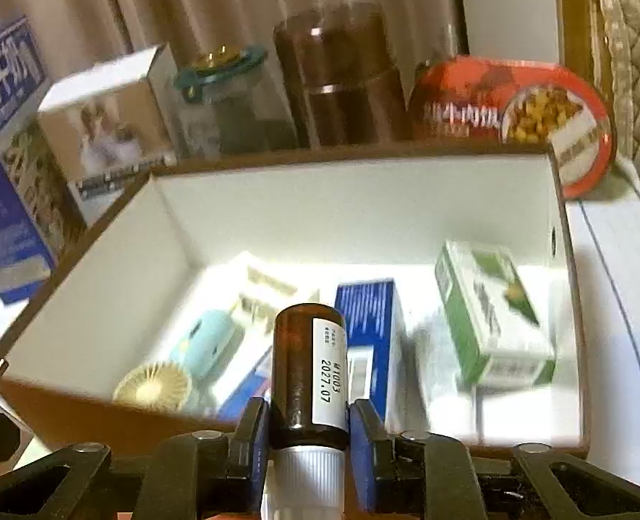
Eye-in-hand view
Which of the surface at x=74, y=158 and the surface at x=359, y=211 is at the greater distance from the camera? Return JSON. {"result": "surface at x=74, y=158"}
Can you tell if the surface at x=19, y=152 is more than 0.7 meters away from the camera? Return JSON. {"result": false}
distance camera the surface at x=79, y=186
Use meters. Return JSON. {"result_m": 0.555}
